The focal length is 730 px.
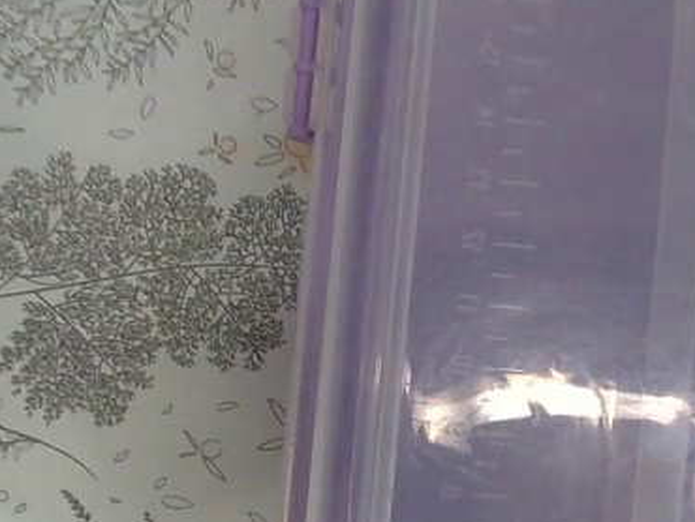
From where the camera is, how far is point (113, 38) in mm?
251

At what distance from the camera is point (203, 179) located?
0.808 feet

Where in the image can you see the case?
(543, 340)

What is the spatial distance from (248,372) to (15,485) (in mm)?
86

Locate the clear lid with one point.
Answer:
(562, 491)

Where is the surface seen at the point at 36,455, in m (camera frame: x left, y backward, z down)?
(0.103, -0.238, 0.064)

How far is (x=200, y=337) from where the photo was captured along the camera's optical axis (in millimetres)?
241

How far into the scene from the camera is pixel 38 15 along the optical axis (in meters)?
0.252

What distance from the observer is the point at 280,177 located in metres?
0.246

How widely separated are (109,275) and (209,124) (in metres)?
0.060

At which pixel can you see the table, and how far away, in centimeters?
[38, 248], 24.5 centimeters

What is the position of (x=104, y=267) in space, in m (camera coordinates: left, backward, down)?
(0.080, -0.244, 0.003)

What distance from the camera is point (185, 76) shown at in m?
0.250

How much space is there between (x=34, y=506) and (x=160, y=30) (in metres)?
0.163

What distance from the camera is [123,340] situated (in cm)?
24.1

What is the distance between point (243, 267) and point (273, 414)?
0.049 meters

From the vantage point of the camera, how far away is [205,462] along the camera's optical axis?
237 mm
